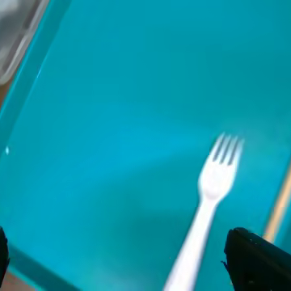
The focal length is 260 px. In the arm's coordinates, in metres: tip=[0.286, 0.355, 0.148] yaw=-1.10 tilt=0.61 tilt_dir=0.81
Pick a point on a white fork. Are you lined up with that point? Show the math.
White fork: at (208, 210)
Spot straight below the gripper: (154, 205)
Offset right in the image ≈ 0.045 m
Offset up in the image ≈ -0.002 m
Image right, in the arm's axes = (cos(yaw), sin(yaw)) = (cos(-1.10), sin(-1.10)) = (0.454, -0.891)
Image up, in the arm's axes = (-sin(yaw), cos(yaw)) = (0.891, 0.454)
Move = offset right × image right + offset up × image up = 0.045 × (0.454, -0.891) + (-0.002) × (0.891, 0.454) = (0.019, -0.041) m
Target = tip + move = (0.286, 0.355) + (0.019, -0.041) = (0.305, 0.314) m
Length of the move = √(0.019² + (-0.041)²) = 0.045 m
Lined up (within 0.02 m)? 0.045 ≥ 0.02, so no
